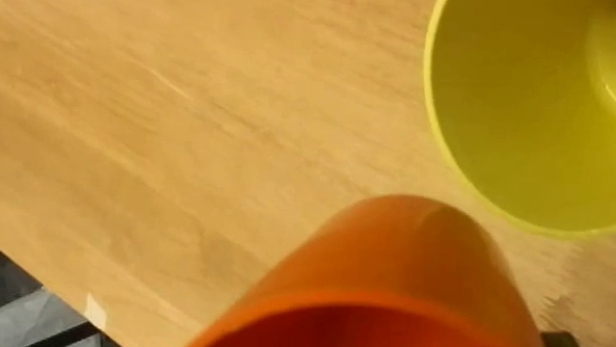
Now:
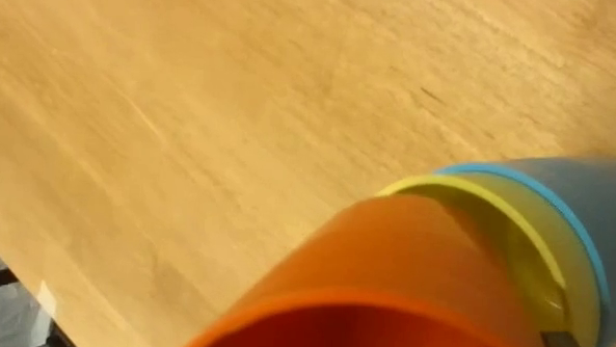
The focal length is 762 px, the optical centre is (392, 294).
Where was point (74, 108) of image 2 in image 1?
[94, 97]
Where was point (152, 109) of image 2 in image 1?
[174, 70]
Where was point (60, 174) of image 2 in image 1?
[90, 172]
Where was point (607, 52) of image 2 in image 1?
out of view
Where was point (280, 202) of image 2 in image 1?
[324, 125]
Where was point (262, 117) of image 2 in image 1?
[290, 39]
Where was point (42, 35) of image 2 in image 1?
[51, 30]
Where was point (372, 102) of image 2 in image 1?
out of view
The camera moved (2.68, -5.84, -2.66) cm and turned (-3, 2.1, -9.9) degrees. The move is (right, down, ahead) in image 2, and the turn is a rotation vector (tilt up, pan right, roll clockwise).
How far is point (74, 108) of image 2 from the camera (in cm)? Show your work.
Match in image 1: (94, 97)
Lens distortion: small
Without the rotation = (94, 97) rotated by (3, -2.1, 9.9) degrees = (99, -2)
Disparity in y = -2 - 108 = -110 px
Pixels from centre = -2 - 294 = -296 px
Depth = (focal length * move down - pixels from centre * move ahead) / disparity = (762 * (-5.84) - (-296) * (-2.66)) / (-110) = (-4450.08 - 787.36) / (-110) = -5237.44 / (-110) = 47.6 cm
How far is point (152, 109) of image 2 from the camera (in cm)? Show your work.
Match in image 1: (174, 70)
Lens distortion: small
Without the rotation = (174, 70) rotated by (3, -2.1, 9.9) degrees = (186, -14)
Disparity in y = -14 - 109 = -123 px
Pixels from centre = -14 - 294 = -308 px
Depth = (focal length * move down - pixels from centre * move ahead) / disparity = (762 * (-5.84) - (-308) * (-2.66)) / (-123) = (-4450.08 - 819.28) / (-123) = -5269.36 / (-123) = 42.8 cm
